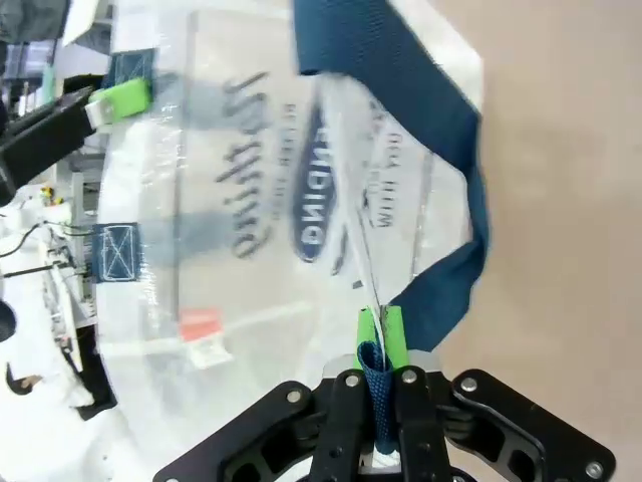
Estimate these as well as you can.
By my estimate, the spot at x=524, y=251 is 29.6 cm from the camera.
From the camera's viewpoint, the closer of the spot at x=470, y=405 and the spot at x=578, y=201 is the spot at x=470, y=405.
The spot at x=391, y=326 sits 12.1 cm from the camera.
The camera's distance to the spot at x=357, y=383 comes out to 10.0 cm.
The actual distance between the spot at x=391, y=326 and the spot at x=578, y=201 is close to 25.5 cm.
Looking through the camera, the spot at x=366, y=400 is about 9.5 cm away.
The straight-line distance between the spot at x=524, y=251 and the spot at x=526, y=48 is 19.6 cm.
